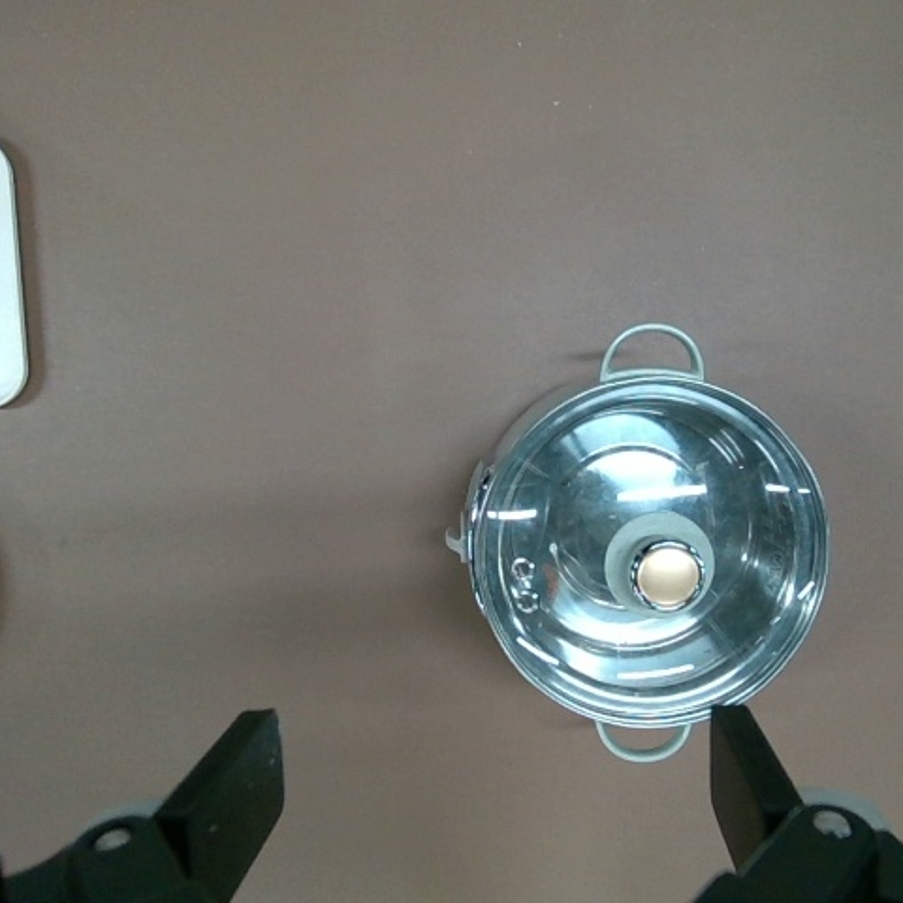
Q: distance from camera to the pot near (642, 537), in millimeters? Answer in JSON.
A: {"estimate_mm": 453}
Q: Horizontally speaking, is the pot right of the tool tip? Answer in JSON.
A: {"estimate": true}
